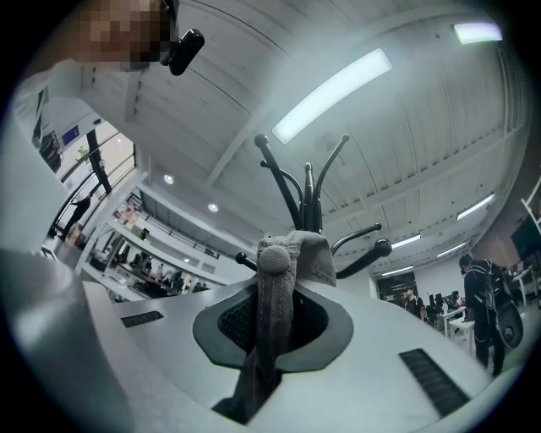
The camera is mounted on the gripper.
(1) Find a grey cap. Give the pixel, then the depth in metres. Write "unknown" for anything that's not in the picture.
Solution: (x=284, y=280), 0.08 meters
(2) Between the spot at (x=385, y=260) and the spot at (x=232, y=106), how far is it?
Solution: 4.89 meters
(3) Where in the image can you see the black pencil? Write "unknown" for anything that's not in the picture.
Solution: unknown
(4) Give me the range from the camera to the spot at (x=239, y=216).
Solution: 2.23 meters
